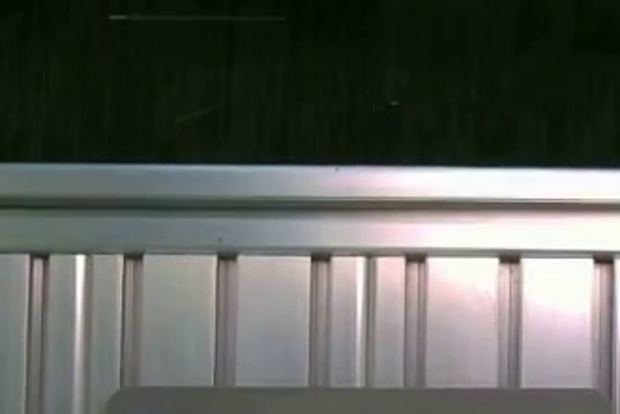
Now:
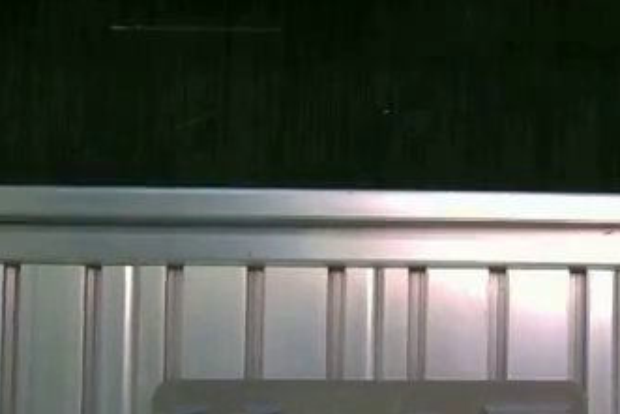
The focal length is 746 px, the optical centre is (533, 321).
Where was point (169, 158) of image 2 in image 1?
[169, 153]
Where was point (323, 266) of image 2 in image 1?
[305, 255]
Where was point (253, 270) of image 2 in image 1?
[225, 260]
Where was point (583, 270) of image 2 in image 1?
[609, 259]
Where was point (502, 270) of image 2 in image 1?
[515, 259]
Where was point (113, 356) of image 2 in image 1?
[62, 361]
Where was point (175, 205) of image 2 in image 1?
[133, 184]
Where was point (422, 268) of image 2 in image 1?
[421, 257]
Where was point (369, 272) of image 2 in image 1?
[360, 262]
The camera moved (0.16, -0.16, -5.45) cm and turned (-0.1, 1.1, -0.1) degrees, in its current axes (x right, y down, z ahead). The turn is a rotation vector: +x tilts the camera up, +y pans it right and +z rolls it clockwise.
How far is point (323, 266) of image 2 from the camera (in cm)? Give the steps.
Same point in image 1: (305, 255)
Lens distortion: small
Without the rotation = (305, 255) rotated by (0.1, -1.1, 0.1) degrees = (289, 253)
Shift in x = 289 - 323 = -34 px
Pixels from centre = 289 - 533 = -244 px
Depth = (focal length * move right - pixels from centre * move ahead) / shift = (746 * 0.16 - (-244) * (-5.45)) / (-34) = (119.36 - 1329.8) / (-34) = -1210.44 / (-34) = 35.6 cm
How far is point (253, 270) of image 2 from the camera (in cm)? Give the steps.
Same point in image 1: (225, 260)
Lens distortion: small
Without the rotation = (225, 260) rotated by (0.1, -1.1, 0.1) degrees = (208, 258)
Shift in x = 208 - 253 = -45 px
Pixels from centre = 208 - 533 = -325 px
Depth = (focal length * move right - pixels from centre * move ahead) / shift = (746 * 0.16 - (-325) * (-5.45)) / (-45) = (119.36 - 1771.25) / (-45) = -1651.89 / (-45) = 36.7 cm
